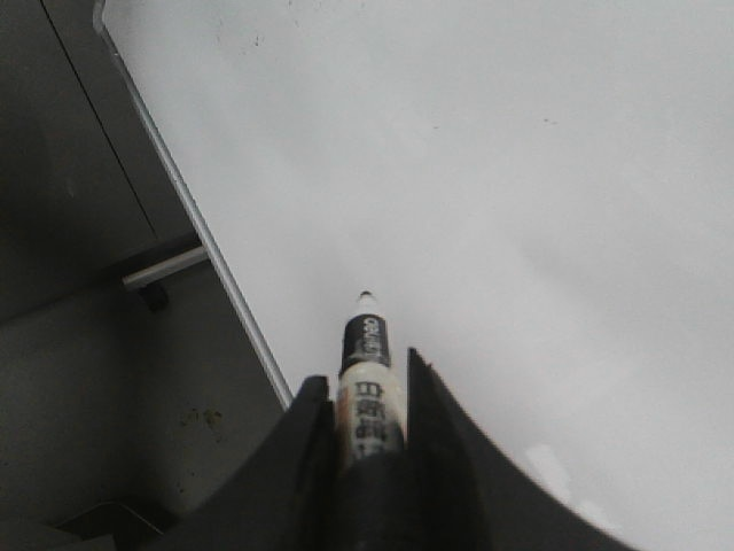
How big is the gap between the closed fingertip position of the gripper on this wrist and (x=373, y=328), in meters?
0.027

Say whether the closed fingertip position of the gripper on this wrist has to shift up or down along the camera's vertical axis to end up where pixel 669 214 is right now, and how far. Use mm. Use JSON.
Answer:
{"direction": "up", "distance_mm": 54}

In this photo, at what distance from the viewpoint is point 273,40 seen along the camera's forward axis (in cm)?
45.5

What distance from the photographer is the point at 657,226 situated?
261 millimetres

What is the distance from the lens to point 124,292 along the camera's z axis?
1.274m

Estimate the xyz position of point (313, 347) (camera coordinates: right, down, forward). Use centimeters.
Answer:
(-4.0, 6.7, 44.8)

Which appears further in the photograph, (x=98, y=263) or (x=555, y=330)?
(x=98, y=263)

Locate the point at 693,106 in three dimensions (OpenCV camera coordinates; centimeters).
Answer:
(14.3, -6.7, 24.6)

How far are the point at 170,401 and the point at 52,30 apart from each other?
0.719 meters

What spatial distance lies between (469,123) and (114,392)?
1.077m

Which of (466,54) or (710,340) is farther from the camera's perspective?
(466,54)

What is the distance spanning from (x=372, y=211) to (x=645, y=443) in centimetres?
21.4

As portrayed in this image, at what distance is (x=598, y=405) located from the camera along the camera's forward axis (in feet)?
0.938

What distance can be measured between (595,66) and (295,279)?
0.894 ft

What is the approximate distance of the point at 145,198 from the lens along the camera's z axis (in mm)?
1093

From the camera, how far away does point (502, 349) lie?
0.323 metres

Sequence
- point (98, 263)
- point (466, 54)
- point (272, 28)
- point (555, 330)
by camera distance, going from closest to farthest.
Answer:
point (555, 330) → point (466, 54) → point (272, 28) → point (98, 263)

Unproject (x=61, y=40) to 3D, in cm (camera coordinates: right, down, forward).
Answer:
(-41.6, -30.5, 78.5)

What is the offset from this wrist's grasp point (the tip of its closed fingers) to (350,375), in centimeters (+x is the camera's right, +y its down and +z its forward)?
(-0.6, -0.9, -0.4)

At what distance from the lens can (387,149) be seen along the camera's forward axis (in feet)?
1.237

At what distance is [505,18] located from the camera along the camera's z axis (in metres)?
0.308

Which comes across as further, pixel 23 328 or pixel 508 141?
pixel 23 328

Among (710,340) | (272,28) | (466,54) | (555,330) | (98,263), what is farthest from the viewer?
(98,263)

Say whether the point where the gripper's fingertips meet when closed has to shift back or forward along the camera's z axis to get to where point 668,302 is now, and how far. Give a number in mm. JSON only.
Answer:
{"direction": "forward", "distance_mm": 143}

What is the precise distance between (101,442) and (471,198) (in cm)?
105.1

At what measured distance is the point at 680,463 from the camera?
0.852 feet

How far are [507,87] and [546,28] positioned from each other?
0.034 meters
